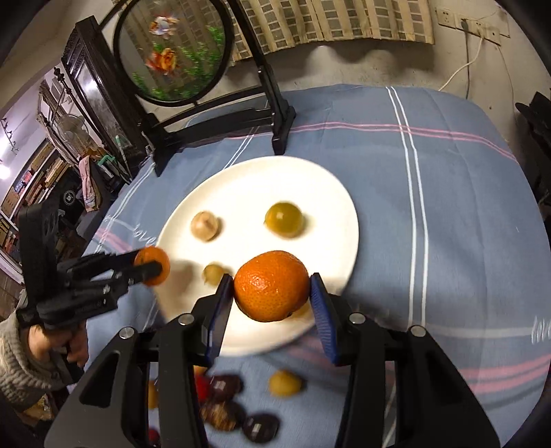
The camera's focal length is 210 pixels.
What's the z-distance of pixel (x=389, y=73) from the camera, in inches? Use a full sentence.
From the viewpoint of this photo, pixel (x=389, y=73) is 25.2 in away.
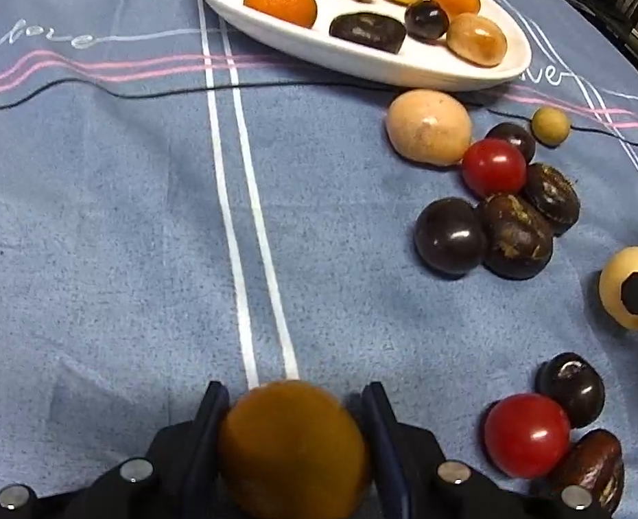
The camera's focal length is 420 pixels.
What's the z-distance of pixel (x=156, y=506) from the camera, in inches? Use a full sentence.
From the viewpoint of this photo, pixel (x=156, y=506) is 2.6 in away.
